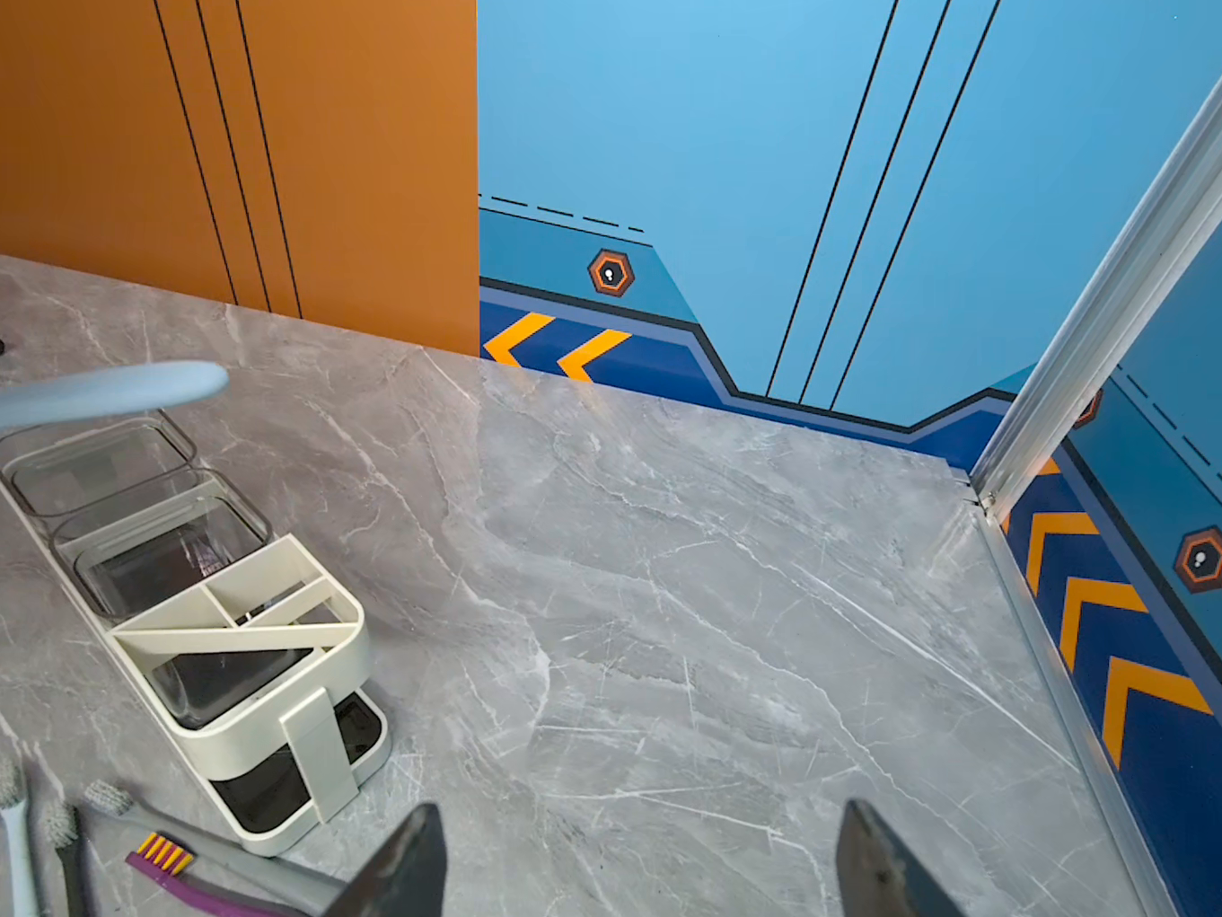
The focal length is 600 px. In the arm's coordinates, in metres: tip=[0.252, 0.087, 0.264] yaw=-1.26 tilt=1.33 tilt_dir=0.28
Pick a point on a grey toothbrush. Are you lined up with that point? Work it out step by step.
Grey toothbrush: pixel (222, 852)
Spot straight below the gripper: below the image
Error right in the image ~ -0.175 m
Error up in the image ~ 0.076 m
Image right, in the arm's axes = (cos(yaw), sin(yaw)) = (cos(-1.26), sin(-1.26)) = (0.306, -0.952)
Image up, in the arm's axes = (-sin(yaw), cos(yaw)) = (0.952, 0.306)
Move = error right * image right + error up * image up = -0.175 * (0.306, -0.952) + 0.076 * (0.952, 0.306) = (0.019, 0.190) m
Target = tip + move = (0.252, 0.087) + (0.019, 0.190) = (0.271, 0.277) m
Distance to move = sqrt(0.019**2 + 0.190**2) = 0.191 m
Lined up (within 0.02 m)? 0.191 >= 0.02, so no
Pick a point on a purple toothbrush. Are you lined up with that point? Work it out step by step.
Purple toothbrush: pixel (237, 907)
Spot straight below the gripper: below the image
Error right in the image ~ -0.155 m
Error up in the image ~ 0.054 m
Image right, in the arm's axes = (cos(yaw), sin(yaw)) = (cos(-1.26), sin(-1.26)) = (0.306, -0.952)
Image up, in the arm's axes = (-sin(yaw), cos(yaw)) = (0.952, 0.306)
Move = error right * image right + error up * image up = -0.155 * (0.306, -0.952) + 0.054 * (0.952, 0.306) = (0.004, 0.164) m
Target = tip + move = (0.252, 0.087) + (0.004, 0.164) = (0.256, 0.251) m
Distance to move = sqrt(0.004**2 + 0.164**2) = 0.164 m
Lined up (within 0.02 m)? 0.164 >= 0.02, so no
